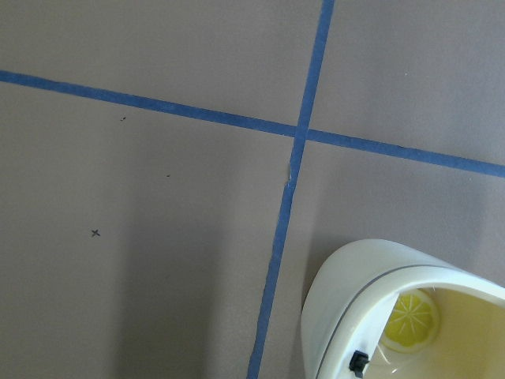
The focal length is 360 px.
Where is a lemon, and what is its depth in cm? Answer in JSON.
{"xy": [411, 329], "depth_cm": 32.3}
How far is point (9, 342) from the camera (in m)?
0.344
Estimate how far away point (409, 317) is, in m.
0.323
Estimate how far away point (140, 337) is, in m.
0.340
